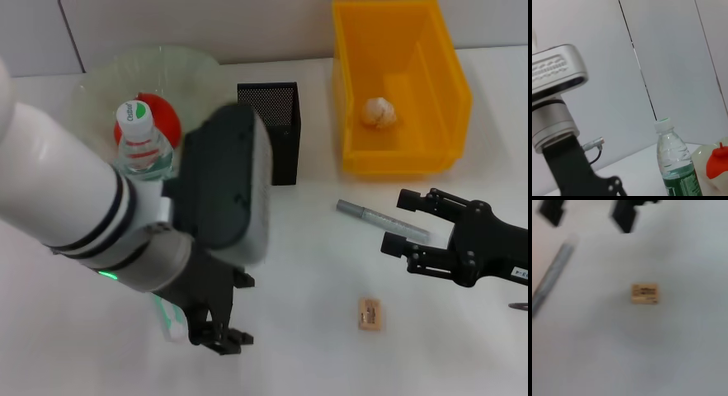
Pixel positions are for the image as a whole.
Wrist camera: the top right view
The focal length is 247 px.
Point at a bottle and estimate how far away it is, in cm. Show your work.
Position in the image: (678, 172)
Edges: (658, 164), (690, 155)
Span in pixels = √((690 − 658)² + (164 − 155)²) = 33 px
True span ≈ 5.8 cm
Distance from the camera = focal length × true span ÷ span in pixels = 247 × 5.8 ÷ 33 = 43.4 cm
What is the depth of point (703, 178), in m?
0.52
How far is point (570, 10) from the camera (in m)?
0.90
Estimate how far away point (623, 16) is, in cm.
99.1
